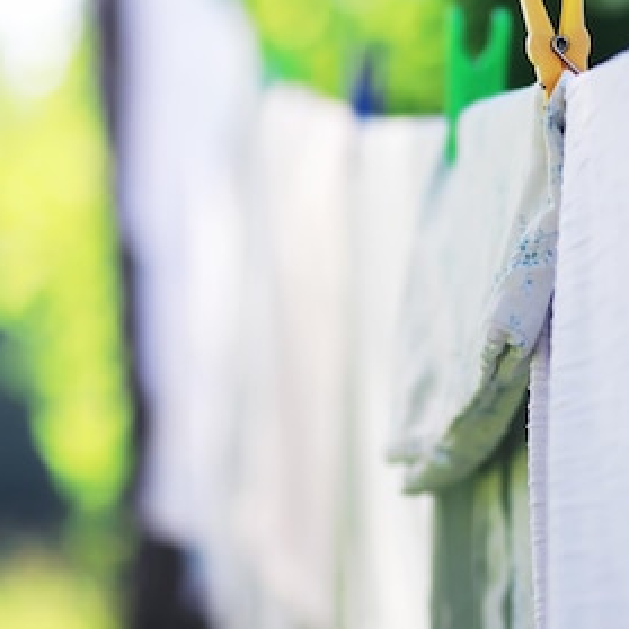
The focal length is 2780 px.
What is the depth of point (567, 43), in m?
1.08
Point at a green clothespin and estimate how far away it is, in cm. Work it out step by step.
Location: (474, 68)
Endpoints: (445, 158), (497, 7)
Size in pixels = √((497 - 445)² + (158 - 7)²) = 160 px
Physical size ≈ 6.9 cm
Distance = focal length · physical size / size in pixels = 2780 · 6.9 / 160 = 119.9 cm
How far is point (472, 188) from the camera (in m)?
1.15
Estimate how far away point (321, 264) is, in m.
1.43
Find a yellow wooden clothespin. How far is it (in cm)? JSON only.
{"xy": [542, 28], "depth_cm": 109.0}
